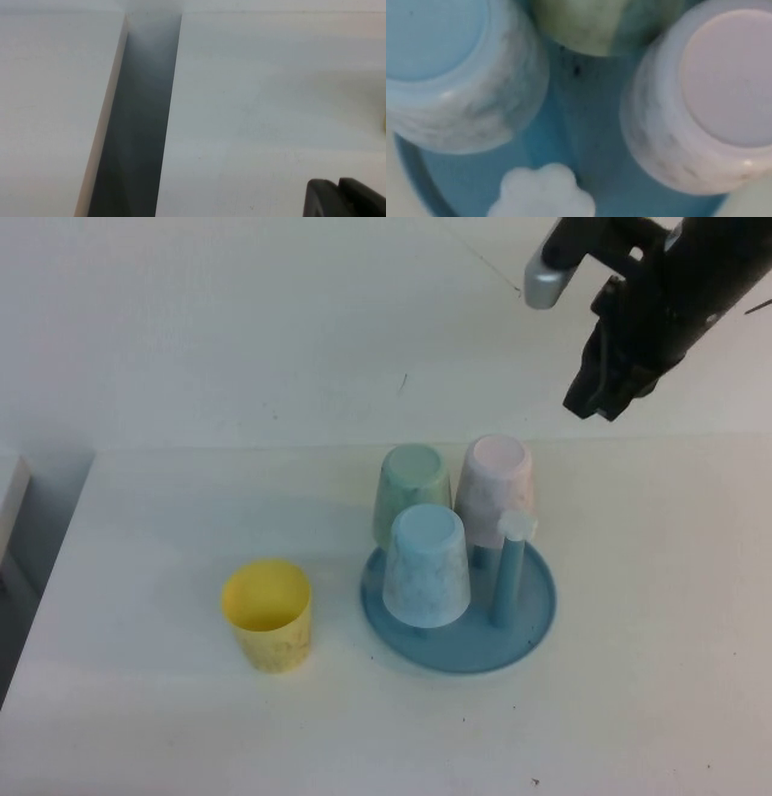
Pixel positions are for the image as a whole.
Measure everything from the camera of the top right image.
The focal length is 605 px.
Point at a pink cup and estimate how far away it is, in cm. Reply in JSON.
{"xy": [746, 77], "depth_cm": 19.6}
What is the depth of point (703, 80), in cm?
19.7
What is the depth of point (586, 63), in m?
0.338
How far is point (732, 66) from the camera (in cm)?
19.6
